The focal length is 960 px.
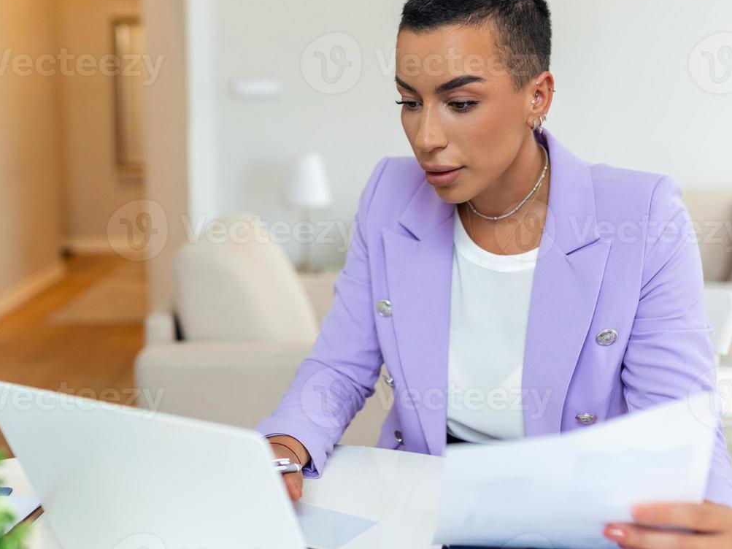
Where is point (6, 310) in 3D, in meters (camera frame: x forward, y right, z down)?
(5.86, -2.18, 0.22)

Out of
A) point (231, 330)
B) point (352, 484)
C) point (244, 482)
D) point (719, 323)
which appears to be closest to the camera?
point (244, 482)

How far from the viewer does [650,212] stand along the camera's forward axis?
1.32m

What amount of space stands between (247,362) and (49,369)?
7.98ft

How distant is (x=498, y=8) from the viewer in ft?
4.18

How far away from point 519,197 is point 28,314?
16.0ft

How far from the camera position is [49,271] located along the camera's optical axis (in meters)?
6.95

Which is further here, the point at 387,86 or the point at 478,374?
the point at 387,86

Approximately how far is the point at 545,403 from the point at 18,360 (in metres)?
3.83

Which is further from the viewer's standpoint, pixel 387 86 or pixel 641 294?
pixel 387 86

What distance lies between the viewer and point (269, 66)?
14.7 feet

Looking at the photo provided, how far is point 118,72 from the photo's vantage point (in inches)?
319

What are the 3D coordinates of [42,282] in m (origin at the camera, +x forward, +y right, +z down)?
(6.73, -2.26, 0.06)

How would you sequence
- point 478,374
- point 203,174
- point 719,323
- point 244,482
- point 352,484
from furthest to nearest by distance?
point 203,174
point 719,323
point 478,374
point 352,484
point 244,482

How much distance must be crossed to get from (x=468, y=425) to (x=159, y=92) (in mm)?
4034

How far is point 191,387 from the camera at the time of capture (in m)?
2.36

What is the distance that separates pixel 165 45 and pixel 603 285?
4125 millimetres

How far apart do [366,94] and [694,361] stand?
3478 mm

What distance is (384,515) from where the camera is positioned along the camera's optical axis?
109cm

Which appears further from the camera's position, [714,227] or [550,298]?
[714,227]

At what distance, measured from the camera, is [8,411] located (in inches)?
33.7

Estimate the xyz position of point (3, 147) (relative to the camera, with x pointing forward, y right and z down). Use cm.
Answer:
(588, -222, -78)

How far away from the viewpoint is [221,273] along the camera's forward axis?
8.12ft
